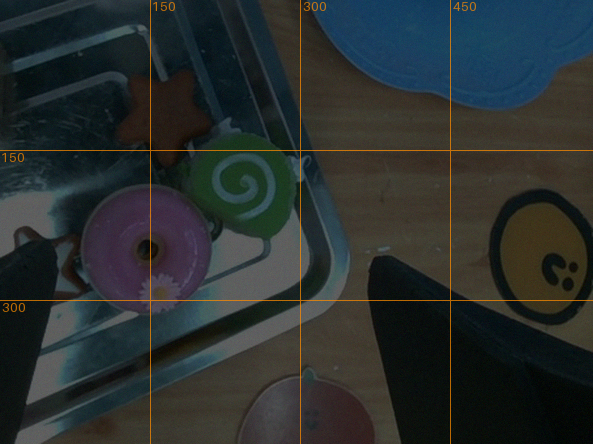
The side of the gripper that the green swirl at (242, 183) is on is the right.
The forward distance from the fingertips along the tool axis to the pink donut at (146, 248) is 8.8 cm.
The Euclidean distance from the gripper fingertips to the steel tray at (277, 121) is 19.4 cm.
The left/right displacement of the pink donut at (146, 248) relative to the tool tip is 3.7 cm to the left.
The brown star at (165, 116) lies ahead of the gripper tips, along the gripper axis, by 14.6 cm.
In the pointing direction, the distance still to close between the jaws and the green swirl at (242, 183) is 11.2 cm.
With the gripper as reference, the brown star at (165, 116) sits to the left.
